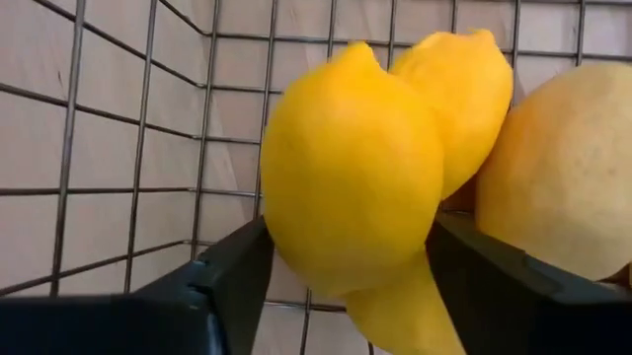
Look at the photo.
### Find the displacement vector from the gripper fingertips to the yellow lemon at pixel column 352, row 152, in cm, with components along the camera axes, x right, y down, z forward.
-0.2, -2.4, -3.2

